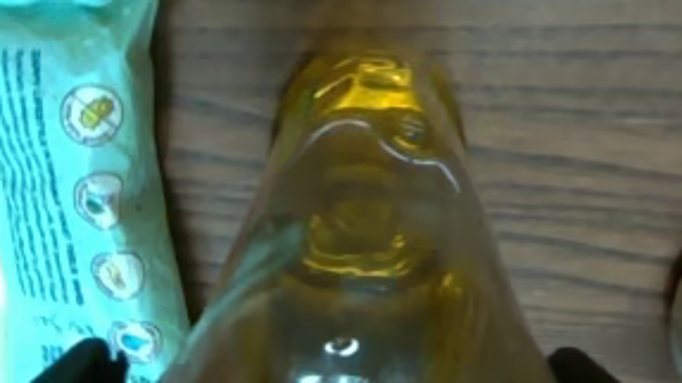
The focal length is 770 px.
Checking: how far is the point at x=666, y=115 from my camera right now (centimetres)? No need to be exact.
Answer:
Somewhere near 19 centimetres.
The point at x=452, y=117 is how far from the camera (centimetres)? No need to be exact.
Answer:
It's about 19 centimetres away.
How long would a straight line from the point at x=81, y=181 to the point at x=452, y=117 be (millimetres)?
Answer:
Just about 86 millimetres.
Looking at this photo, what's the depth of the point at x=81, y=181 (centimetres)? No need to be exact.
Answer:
Approximately 16 centimetres.
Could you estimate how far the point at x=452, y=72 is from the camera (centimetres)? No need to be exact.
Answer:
Roughly 18 centimetres.
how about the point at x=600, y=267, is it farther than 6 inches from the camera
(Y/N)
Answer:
Y
